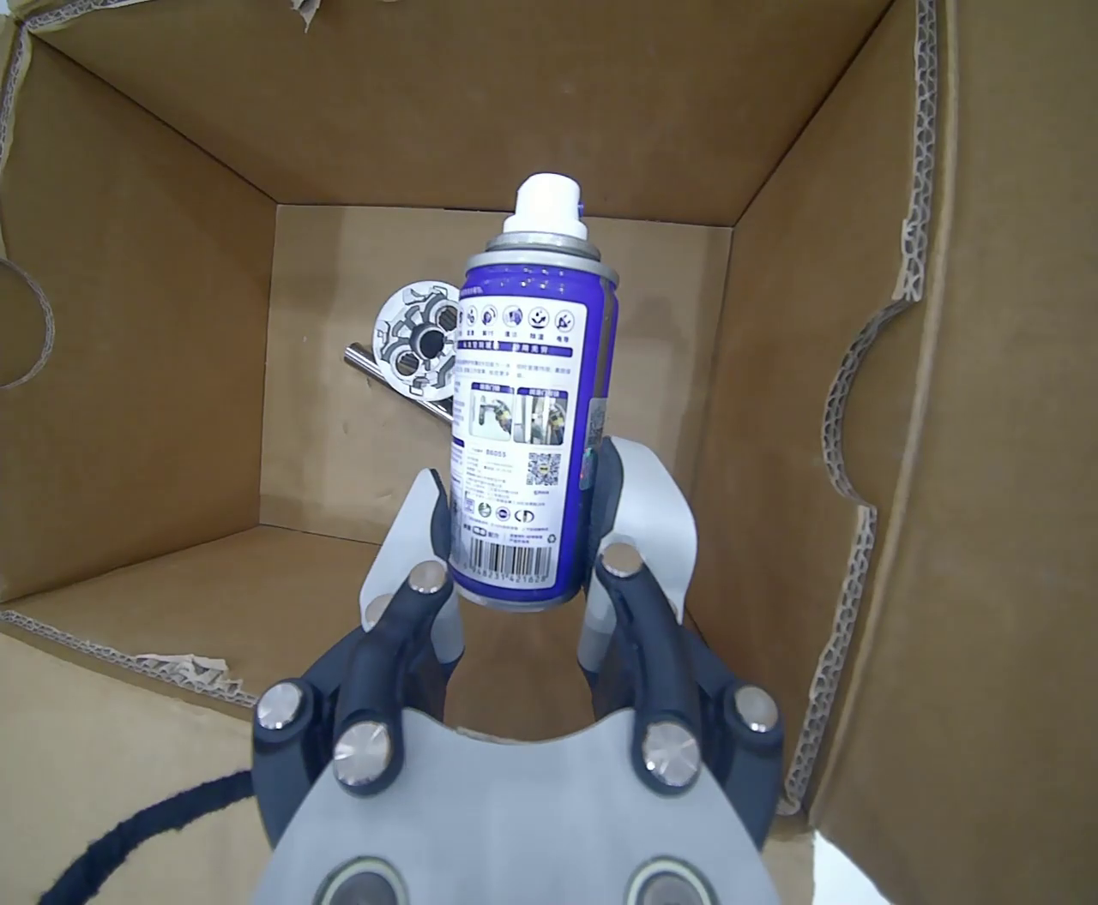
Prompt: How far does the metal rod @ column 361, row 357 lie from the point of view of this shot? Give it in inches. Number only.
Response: 9.9

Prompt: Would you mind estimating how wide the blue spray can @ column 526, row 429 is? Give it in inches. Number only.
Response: 1.5

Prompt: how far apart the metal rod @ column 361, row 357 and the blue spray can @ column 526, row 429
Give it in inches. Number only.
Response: 7.6

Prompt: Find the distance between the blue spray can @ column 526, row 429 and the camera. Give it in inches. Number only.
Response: 3.8

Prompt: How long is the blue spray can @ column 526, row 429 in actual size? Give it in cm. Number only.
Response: 11.1

